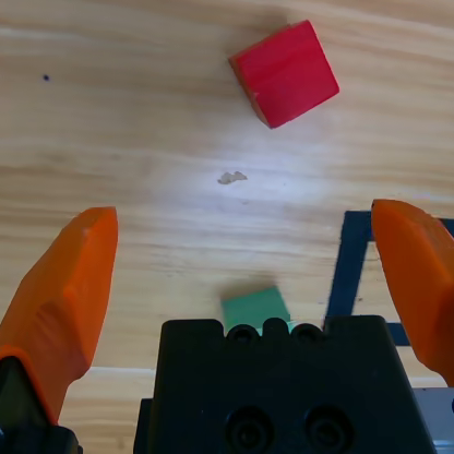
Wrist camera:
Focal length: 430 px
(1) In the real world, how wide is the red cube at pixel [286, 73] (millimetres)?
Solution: 43 millimeters.
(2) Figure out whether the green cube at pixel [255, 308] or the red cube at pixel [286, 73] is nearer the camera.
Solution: The red cube.
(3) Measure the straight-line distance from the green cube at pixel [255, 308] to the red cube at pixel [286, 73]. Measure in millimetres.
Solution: 151 millimeters.
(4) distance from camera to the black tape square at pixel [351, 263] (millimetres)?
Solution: 292 millimeters.
